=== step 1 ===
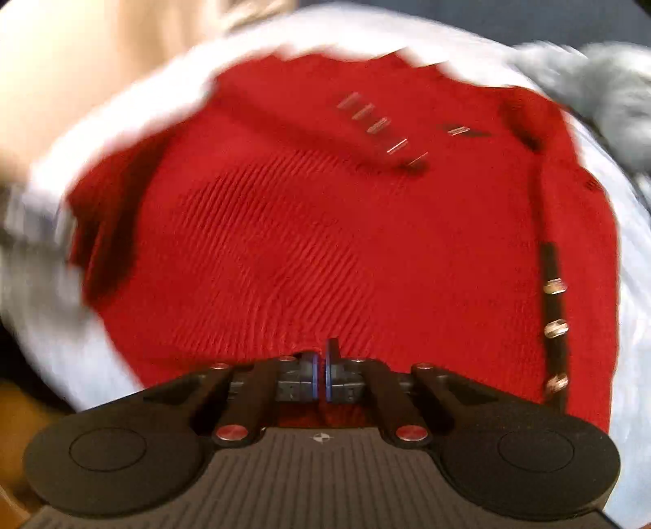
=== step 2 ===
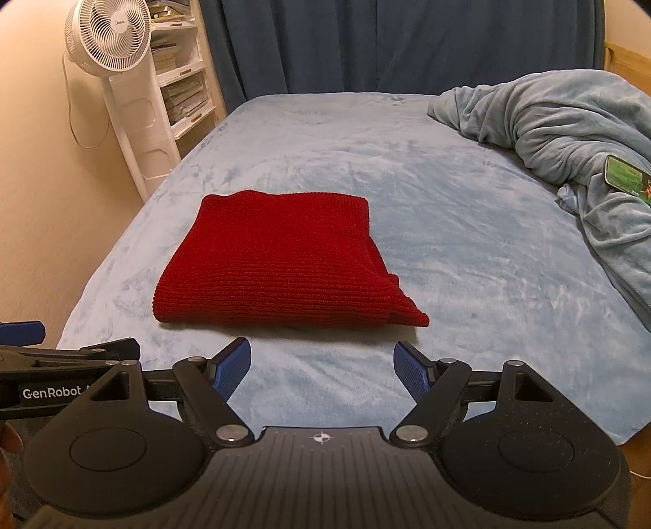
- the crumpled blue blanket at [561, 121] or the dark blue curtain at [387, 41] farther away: dark blue curtain
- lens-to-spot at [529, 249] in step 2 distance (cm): 45.3
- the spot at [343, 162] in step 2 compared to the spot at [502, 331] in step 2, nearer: spot at [502, 331] in step 2
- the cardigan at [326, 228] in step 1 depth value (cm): 21.4
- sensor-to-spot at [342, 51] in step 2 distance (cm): 113.6
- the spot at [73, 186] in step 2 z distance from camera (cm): 75.8
